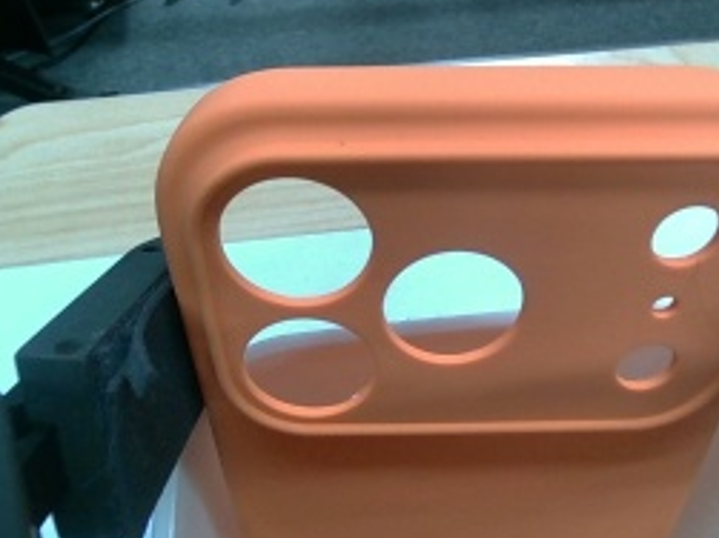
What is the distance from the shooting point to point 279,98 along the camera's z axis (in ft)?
0.222

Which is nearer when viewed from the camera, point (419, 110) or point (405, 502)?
point (419, 110)

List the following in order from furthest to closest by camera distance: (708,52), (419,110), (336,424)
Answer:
(708,52)
(336,424)
(419,110)

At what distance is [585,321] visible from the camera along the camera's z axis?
0.261 feet

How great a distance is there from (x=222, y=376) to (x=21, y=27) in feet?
3.933

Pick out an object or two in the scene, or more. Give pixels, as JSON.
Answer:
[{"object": "orange phone case", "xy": [485, 327]}]

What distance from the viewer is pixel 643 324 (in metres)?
0.080

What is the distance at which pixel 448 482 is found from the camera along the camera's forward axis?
9.3 centimetres

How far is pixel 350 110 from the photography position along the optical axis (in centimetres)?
6.7

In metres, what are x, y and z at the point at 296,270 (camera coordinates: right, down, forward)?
(-0.022, 0.000, 0.224)

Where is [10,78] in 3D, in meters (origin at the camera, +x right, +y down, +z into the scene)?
(-0.584, -0.320, 1.067)

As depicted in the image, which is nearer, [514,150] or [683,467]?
[514,150]

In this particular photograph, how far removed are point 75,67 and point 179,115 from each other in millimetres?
1133

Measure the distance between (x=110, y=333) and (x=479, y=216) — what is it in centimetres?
4.4

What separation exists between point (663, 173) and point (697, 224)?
18.3cm

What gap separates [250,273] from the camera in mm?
226

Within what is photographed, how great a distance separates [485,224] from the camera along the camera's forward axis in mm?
73

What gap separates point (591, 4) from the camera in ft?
4.291
